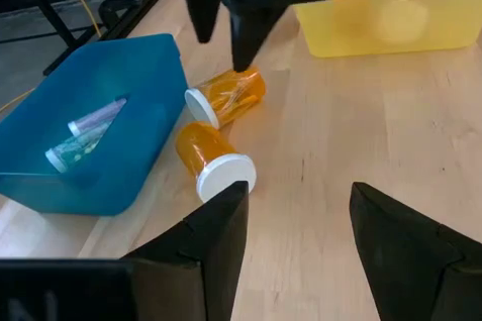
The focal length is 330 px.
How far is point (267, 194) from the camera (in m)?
0.255
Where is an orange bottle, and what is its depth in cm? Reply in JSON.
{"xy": [218, 166], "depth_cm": 23.0}
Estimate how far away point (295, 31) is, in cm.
42.3
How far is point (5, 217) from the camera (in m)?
0.302
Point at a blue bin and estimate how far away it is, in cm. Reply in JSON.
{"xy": [112, 69], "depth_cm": 38.3}
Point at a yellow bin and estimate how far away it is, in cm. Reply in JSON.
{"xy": [391, 21], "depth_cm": 31.9}
